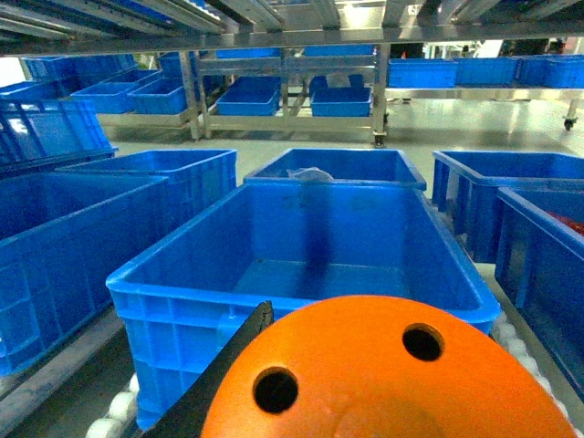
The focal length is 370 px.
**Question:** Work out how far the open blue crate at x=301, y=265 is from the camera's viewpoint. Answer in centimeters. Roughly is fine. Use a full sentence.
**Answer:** In this image, the depth of the open blue crate at x=301, y=265 is roughly 71 centimeters.

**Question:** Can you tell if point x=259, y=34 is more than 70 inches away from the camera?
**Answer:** Nope

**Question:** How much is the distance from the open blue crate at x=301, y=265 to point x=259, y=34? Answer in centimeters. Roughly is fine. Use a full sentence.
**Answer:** The direct distance between the open blue crate at x=301, y=265 and point x=259, y=34 works out to 64 centimeters.

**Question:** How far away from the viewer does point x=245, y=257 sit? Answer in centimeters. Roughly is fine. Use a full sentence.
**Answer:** The estimated depth of point x=245, y=257 from the camera is 68 centimeters.

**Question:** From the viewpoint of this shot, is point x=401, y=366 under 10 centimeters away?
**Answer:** Yep

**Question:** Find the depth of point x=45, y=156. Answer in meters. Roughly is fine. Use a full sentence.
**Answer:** Along the camera's viewing axis, point x=45, y=156 is 0.98 meters out.

